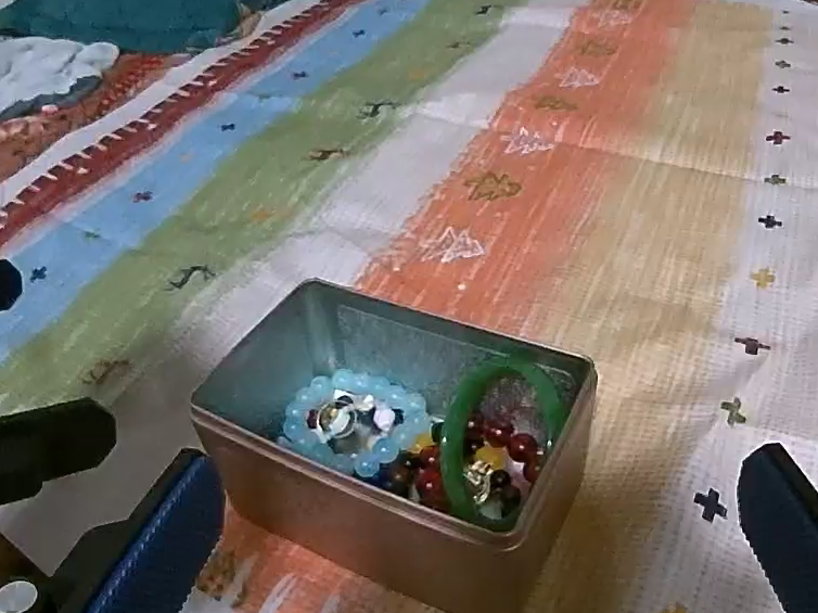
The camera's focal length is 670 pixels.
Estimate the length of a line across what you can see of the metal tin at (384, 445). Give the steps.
True span ≈ 11.4 cm
Edges: (335, 563), (438, 316)
Span in pixels = √((438 − 335)² + (563 − 316)²) = 268 px
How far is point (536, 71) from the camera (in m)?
0.619
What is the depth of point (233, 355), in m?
0.271
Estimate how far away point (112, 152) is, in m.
0.555
